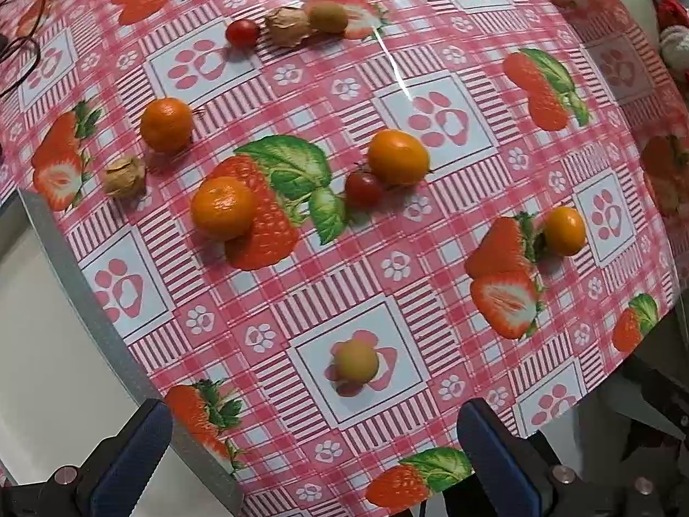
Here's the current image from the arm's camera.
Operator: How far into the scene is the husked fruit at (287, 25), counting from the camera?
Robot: ~16.7 centimetres
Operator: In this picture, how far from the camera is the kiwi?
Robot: ~16.6 centimetres
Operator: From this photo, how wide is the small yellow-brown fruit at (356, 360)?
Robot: ~2.7 centimetres
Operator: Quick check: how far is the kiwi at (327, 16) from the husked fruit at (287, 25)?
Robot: ~2.8 centimetres
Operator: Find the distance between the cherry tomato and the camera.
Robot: ~18.3 centimetres
